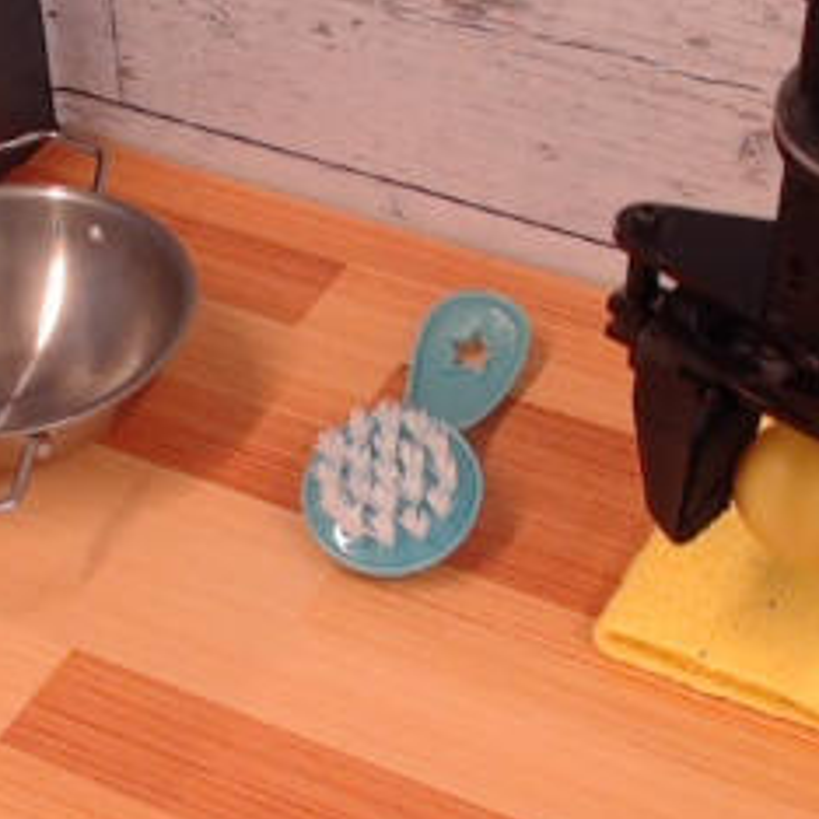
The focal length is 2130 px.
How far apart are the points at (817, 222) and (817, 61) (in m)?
0.030
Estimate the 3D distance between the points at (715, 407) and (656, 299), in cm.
2.4
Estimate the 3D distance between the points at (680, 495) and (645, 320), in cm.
3.7
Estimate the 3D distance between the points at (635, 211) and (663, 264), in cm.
1.5
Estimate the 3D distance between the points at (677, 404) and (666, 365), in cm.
0.9
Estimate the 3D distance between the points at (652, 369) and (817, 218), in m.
0.056
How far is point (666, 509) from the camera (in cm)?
43.2
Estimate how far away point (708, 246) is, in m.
0.398
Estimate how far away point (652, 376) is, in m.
0.408
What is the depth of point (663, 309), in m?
0.414
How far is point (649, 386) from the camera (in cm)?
41.0
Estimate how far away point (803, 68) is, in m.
0.343
